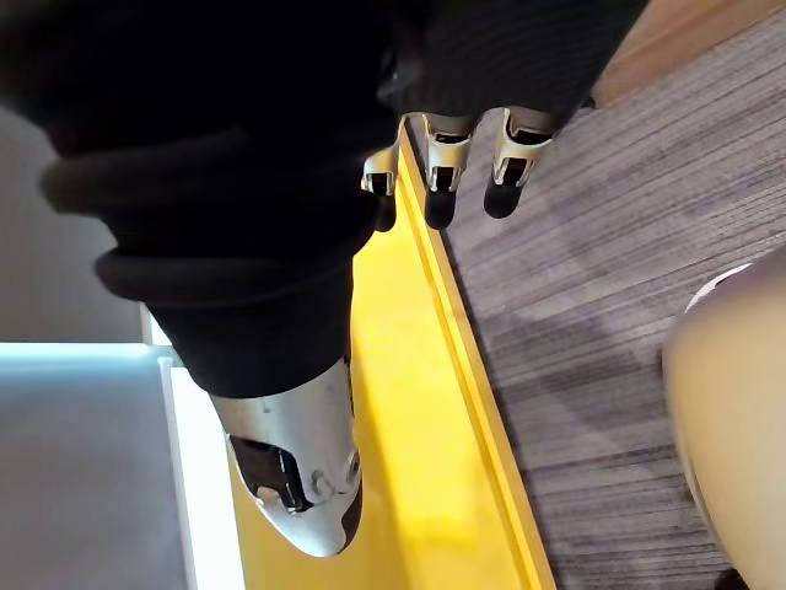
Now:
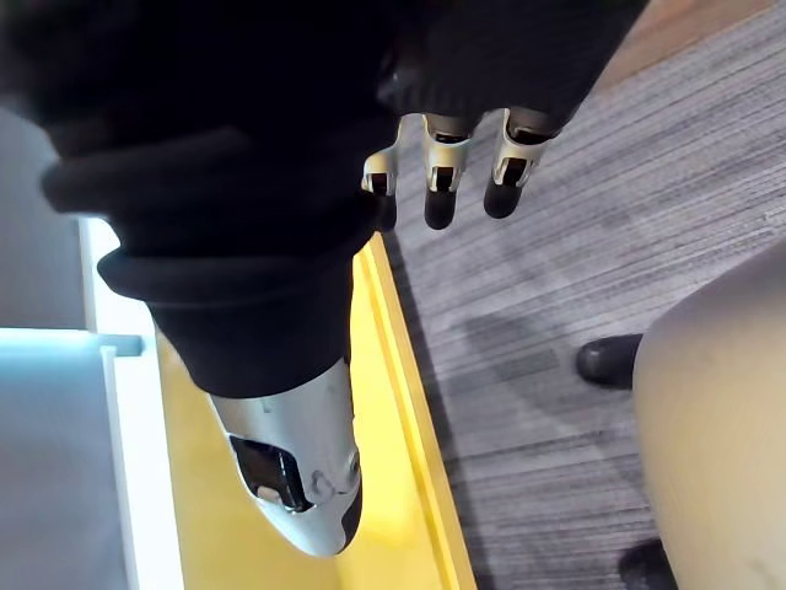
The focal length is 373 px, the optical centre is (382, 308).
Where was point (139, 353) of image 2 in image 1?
hidden
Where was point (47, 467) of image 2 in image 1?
[110, 475]
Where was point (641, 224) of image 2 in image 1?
[729, 210]
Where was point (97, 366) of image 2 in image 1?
[155, 377]
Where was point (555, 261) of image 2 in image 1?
[631, 254]
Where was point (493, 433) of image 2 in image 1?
[565, 442]
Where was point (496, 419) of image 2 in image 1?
[569, 428]
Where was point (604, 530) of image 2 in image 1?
[699, 549]
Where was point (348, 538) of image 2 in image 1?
on the gripper
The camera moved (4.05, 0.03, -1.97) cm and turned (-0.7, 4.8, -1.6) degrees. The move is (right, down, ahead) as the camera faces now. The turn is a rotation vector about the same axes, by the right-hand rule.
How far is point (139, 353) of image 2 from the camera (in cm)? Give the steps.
In image 1: hidden, so can't triangulate
Depth ~ 101.9 cm
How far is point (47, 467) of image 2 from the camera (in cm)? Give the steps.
In image 1: (110, 475)
Lens distortion: small
Corrected for the turn = (110, 475) rotated by (0.7, -4.8, 1.6) degrees = (56, 472)
Disparity in x = 56 - 47 = 9 px, too small to triangulate
Depth ~ 78.5 cm
